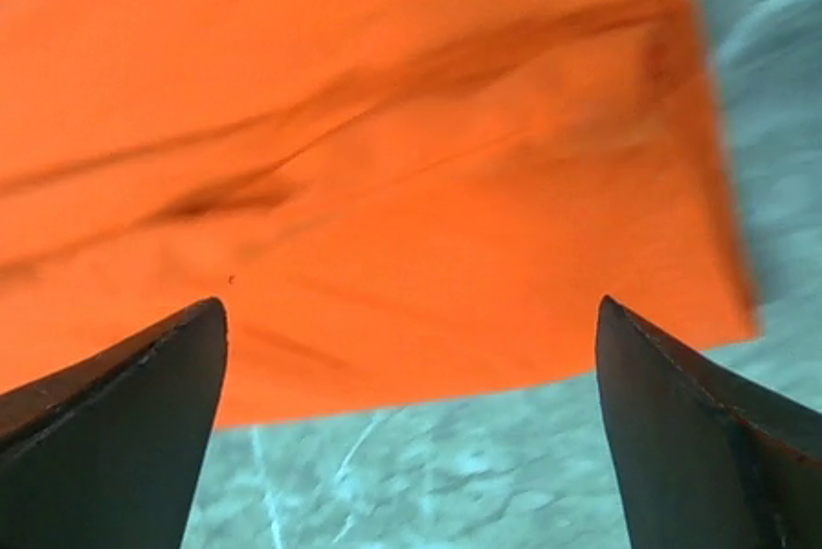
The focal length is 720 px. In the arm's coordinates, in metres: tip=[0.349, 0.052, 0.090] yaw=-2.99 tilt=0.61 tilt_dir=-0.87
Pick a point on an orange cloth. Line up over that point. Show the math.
Orange cloth: pixel (338, 63)
Going straight down, the gripper lands at: (508, 203)
Gap right in the picture ~ -0.053 m
Gap up in the picture ~ 0.039 m
Picture right, in the arm's axes = (cos(yaw), sin(yaw)) = (cos(-2.99), sin(-2.99)) = (-0.989, -0.151)
Picture up, in the arm's axes = (-sin(yaw), cos(yaw)) = (0.151, -0.989)
Move = gap right * picture right + gap up * picture up = -0.053 * (-0.989, -0.151) + 0.039 * (0.151, -0.989) = (0.058, -0.031) m
Target = tip + move = (0.349, 0.052) + (0.058, -0.031) = (0.407, 0.021) m
Length of the move = sqrt(0.058**2 + (-0.031)**2) = 0.066 m
Lined up to begin with (within 0.02 m)? 0.066 >= 0.02, so no
